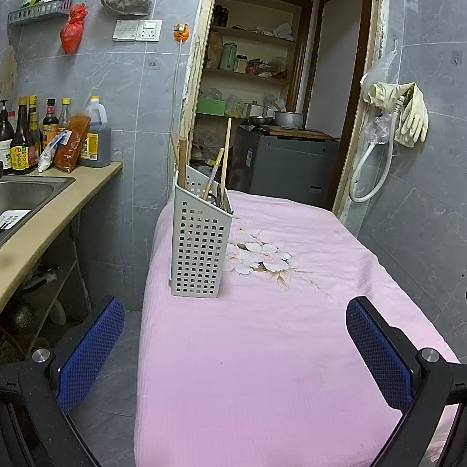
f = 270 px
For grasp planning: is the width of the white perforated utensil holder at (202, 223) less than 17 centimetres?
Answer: yes
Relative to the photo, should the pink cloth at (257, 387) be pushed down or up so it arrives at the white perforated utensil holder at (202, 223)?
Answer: up
